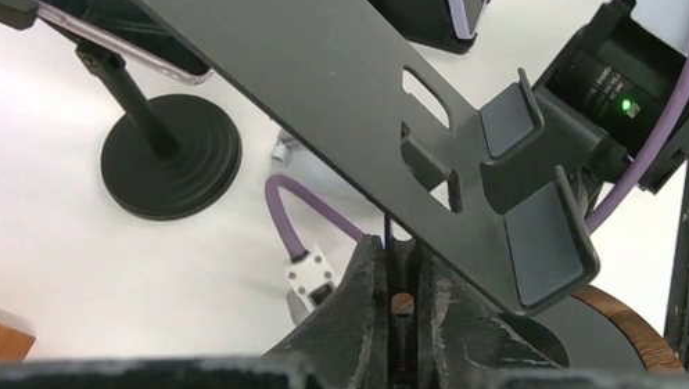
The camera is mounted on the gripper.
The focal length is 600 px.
1. Depth to the spot at (598, 316), please. Answer in cm. Format: JSON
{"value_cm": 15.7}
2. What's the depth to the spot at (297, 74) (cm)? Format: JSON
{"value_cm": 8.2}
3. Range to the spot at (678, 132) (cm)? Format: JSON
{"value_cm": 27.5}
